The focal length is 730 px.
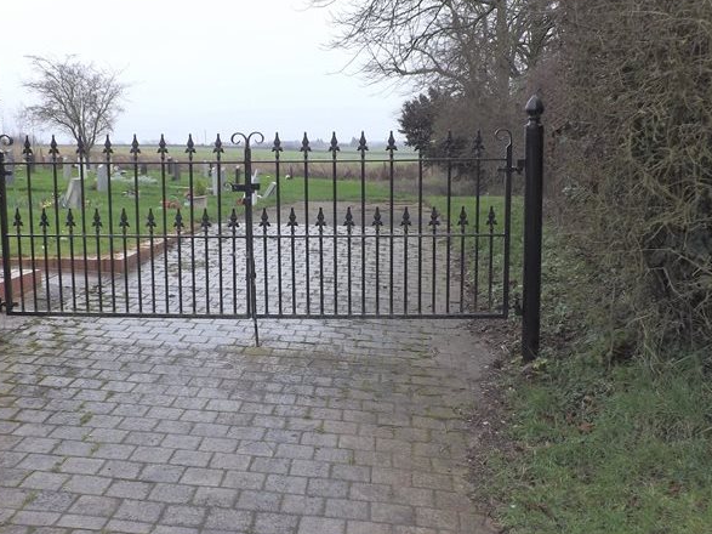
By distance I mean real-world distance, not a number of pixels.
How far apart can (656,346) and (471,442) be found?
3.87 feet

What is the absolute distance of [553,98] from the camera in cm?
499

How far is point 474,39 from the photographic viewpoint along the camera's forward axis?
45.0ft

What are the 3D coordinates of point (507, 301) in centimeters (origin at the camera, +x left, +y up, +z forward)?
(-115, -26, 566)

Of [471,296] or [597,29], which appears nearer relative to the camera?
[597,29]

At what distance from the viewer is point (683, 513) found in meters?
3.23

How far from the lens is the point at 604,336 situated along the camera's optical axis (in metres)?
4.65

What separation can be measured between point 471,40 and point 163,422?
37.0ft

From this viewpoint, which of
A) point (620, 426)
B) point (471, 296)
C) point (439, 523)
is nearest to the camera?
point (439, 523)

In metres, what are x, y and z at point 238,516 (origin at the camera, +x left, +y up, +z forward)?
(0.53, -1.12, 3.28)

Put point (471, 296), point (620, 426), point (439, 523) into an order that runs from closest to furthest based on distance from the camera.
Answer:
point (439, 523) → point (620, 426) → point (471, 296)

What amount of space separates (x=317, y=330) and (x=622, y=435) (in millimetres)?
3210

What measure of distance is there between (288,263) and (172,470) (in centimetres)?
654

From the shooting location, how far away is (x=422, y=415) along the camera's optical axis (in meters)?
4.63

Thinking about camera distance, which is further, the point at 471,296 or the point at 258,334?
the point at 471,296

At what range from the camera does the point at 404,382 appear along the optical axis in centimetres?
524

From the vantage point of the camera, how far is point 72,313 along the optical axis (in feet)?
19.5

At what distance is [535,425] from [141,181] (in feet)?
63.3

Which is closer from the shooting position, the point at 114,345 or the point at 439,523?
the point at 439,523

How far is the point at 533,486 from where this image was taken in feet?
11.9

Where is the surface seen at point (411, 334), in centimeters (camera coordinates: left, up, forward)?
(-49, -60, 658)

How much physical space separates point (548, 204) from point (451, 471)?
2579 mm

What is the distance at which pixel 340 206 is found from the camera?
18895 mm
